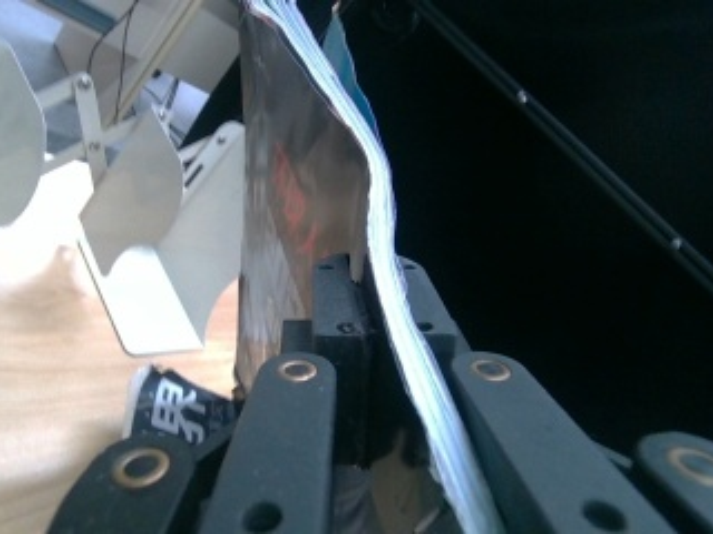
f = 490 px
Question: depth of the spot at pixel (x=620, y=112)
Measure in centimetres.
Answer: 118.3 centimetres

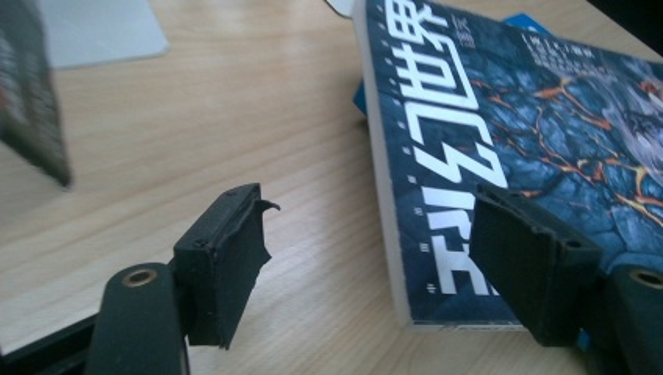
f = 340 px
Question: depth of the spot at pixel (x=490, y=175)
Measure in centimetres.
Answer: 13.6 centimetres

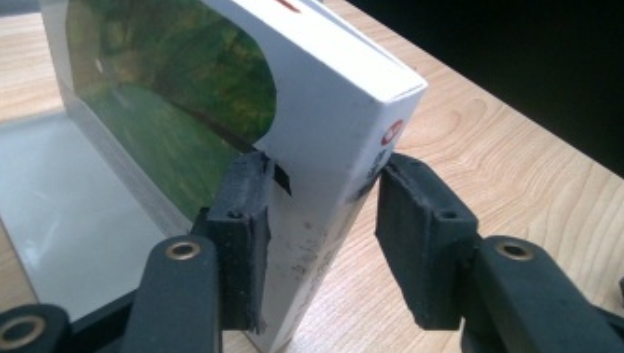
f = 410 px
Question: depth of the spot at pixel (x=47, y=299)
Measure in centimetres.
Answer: 15.2 centimetres

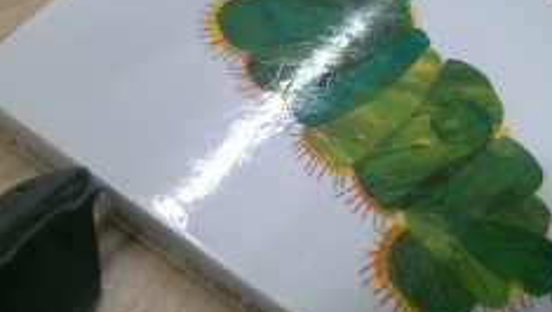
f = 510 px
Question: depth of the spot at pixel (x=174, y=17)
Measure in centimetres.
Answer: 9.7 centimetres

